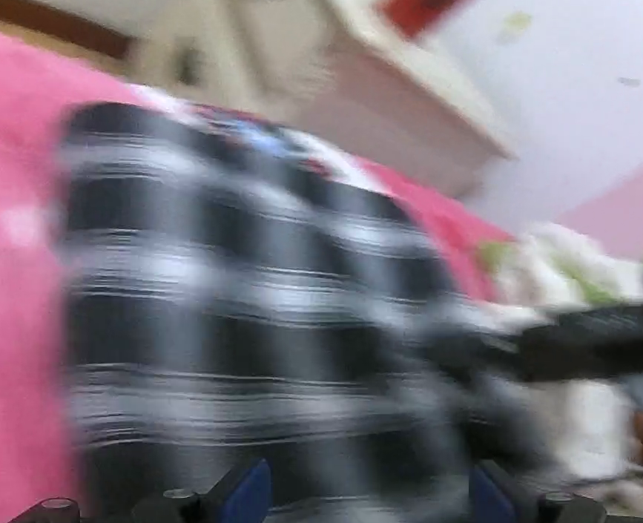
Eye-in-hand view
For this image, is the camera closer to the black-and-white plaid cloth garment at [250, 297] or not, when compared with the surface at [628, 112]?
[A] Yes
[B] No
[A]

